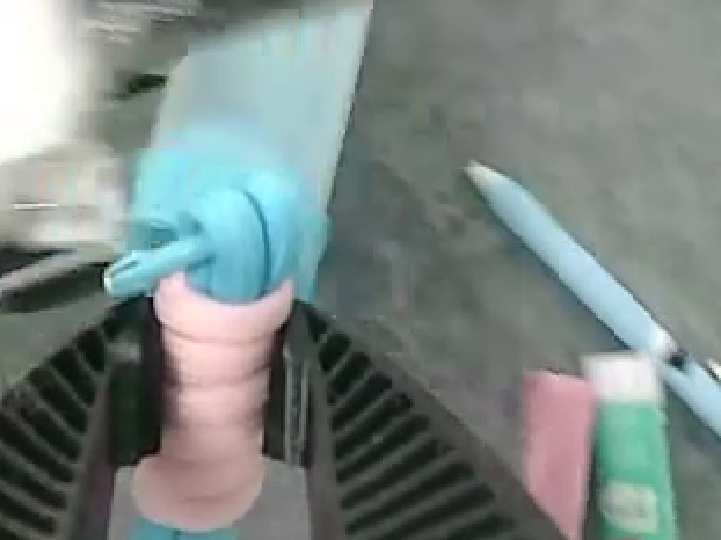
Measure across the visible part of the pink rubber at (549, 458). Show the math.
Actual size ≈ 1.8 cm
Edge pixels: (522, 458), (590, 458)
Apparent size = 590 - 522 = 68 px
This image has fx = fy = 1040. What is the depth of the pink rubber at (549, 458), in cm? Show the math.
Distance = focal length · actual size / apparent size = 1040 · 1.8 / 68 = 27.5 cm
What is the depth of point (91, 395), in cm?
11.3
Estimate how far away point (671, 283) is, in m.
0.31
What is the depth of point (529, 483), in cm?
27.6
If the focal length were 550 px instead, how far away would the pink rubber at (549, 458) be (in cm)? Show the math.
Distance = focal length · actual size / apparent size = 550 · 1.8 / 68 = 14.6 cm
